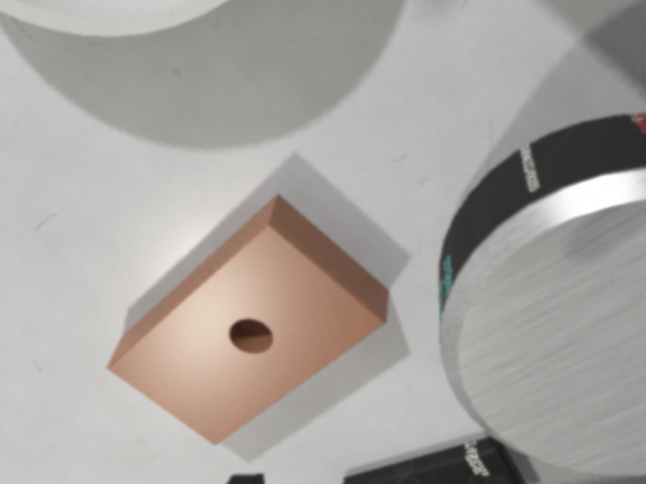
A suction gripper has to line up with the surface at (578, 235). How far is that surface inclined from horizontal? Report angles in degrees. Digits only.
0
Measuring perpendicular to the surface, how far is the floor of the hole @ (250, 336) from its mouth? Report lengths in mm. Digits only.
9
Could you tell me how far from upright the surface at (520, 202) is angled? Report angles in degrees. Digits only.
1
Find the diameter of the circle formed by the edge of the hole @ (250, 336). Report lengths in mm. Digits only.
12
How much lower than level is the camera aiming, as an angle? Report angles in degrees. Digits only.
57
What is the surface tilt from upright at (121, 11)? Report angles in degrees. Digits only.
9
